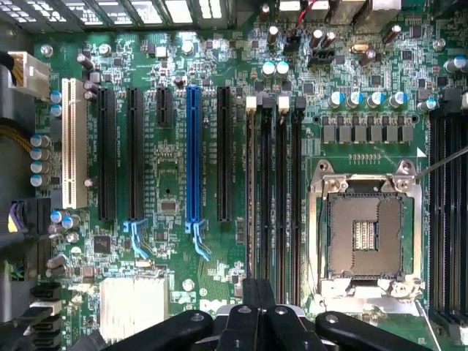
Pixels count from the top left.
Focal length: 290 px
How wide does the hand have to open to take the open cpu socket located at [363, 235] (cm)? That'd be about 7.7 centimeters.
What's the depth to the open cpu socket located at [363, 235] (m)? The depth is 0.196 meters.
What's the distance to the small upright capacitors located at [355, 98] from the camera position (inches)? 7.4 inches, roughly.
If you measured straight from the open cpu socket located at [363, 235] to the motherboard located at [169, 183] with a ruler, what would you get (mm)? Around 139 millimeters.
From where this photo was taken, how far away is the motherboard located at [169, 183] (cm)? Approximately 20.2 centimeters.
